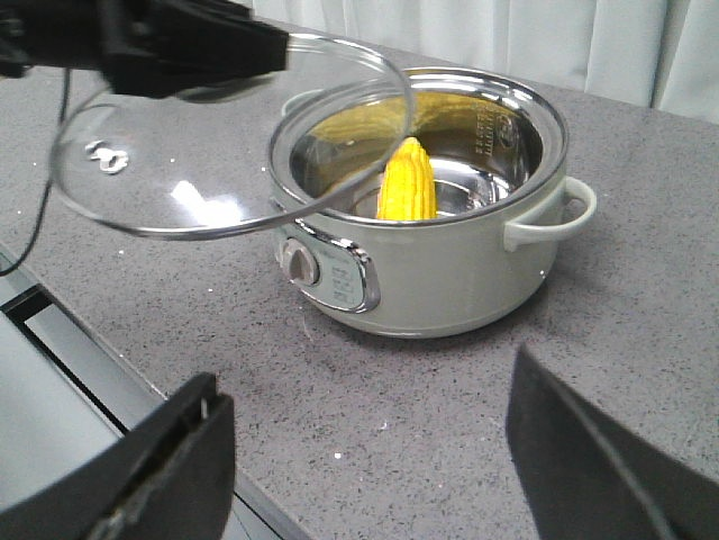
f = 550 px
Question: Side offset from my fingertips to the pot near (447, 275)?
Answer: Right by 5.9 centimetres

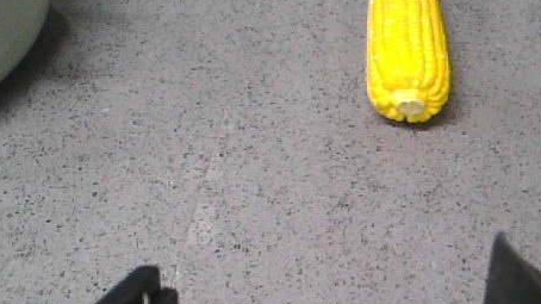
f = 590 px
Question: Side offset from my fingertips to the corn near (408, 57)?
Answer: Right by 5.1 centimetres

